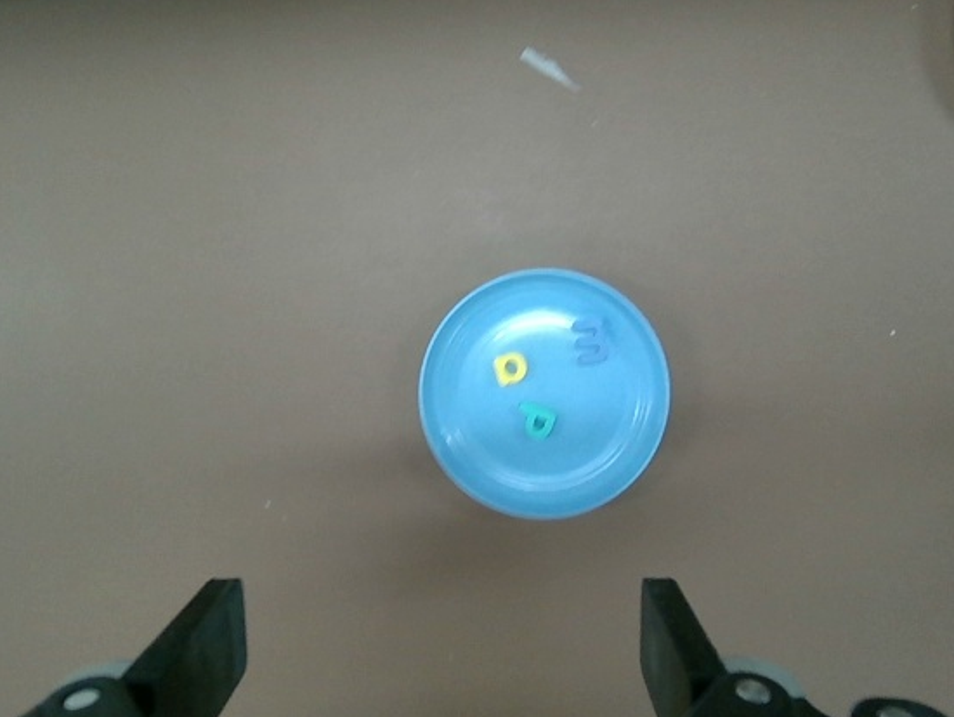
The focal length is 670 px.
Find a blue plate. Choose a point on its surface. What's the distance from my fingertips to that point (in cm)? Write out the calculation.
Where the fingertips would meet: at (445, 593), depth ≈ 16.4 cm
Blue plate: at (545, 382), depth ≈ 54.9 cm
Forward = object depth - fingertip depth = 54.9 - 16.4 = 38.5 cm
Right of the fingertips ≈ 5.7 cm
Down from the fingertips ≈ -2.7 cm
Total distance = √(forward² + right² + down²) = √(38.5² + 5.7² + (-2.7)²) = 39.0 cm
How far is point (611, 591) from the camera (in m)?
0.56
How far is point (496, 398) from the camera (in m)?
0.55
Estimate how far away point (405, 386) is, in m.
0.56
